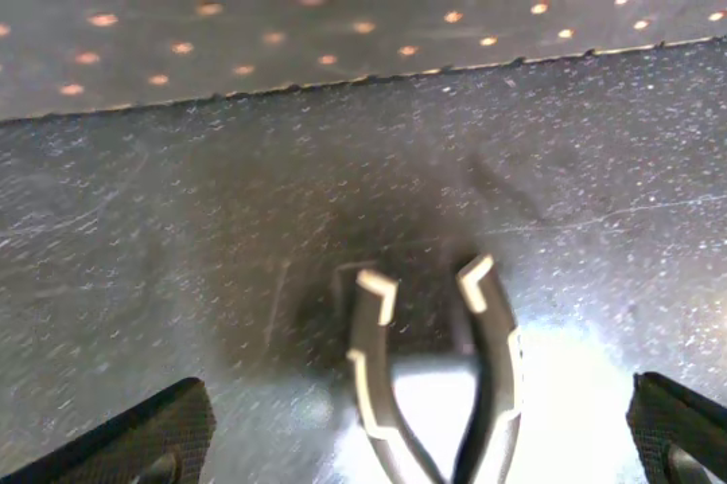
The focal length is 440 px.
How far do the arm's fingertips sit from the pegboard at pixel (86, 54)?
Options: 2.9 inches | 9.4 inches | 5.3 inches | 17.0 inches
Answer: 5.3 inches
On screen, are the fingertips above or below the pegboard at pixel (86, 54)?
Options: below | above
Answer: below
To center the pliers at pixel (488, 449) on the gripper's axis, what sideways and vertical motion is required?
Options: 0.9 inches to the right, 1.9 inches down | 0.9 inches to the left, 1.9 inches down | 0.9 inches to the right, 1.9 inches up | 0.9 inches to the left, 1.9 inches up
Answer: 0.9 inches to the right, 1.9 inches down
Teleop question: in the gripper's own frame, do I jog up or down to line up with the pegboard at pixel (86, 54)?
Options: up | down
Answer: up
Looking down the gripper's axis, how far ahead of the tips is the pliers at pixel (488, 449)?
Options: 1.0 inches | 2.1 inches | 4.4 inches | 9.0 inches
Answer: 1.0 inches
